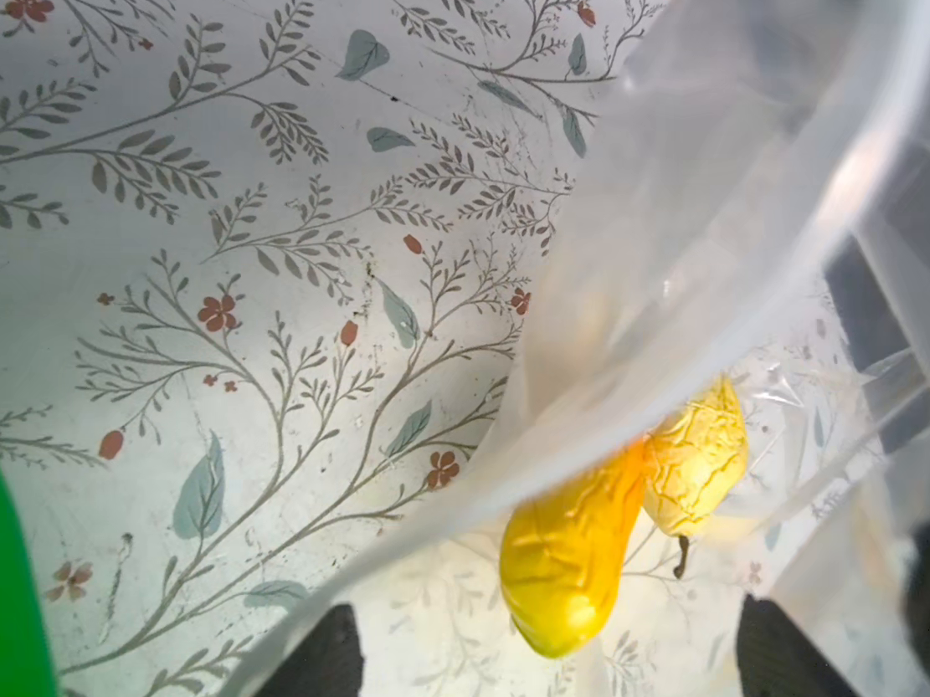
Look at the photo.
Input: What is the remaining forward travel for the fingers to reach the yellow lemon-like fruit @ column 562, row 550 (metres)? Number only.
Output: 0.072
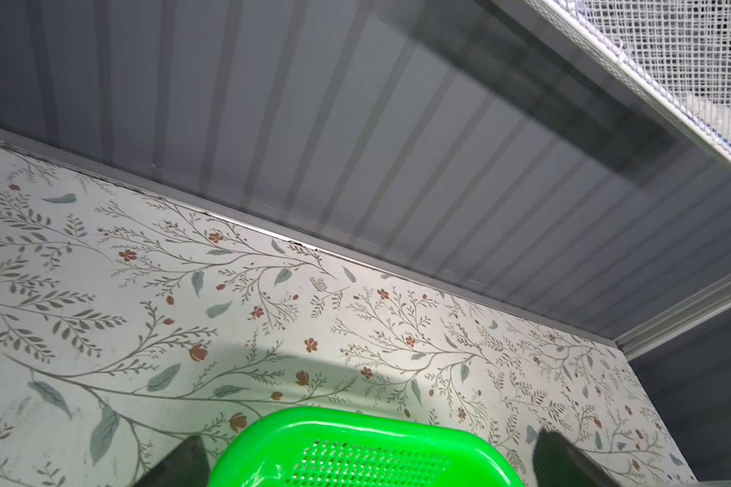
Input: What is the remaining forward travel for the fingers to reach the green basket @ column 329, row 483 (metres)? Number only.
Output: 0.117
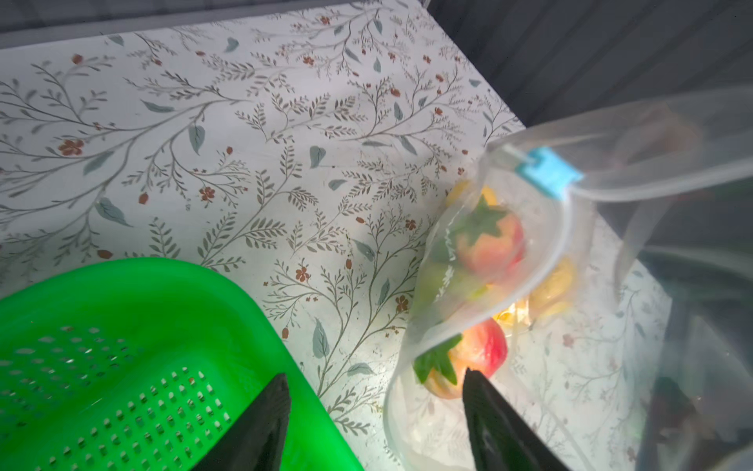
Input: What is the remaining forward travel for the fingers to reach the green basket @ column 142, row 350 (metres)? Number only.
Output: 0.065
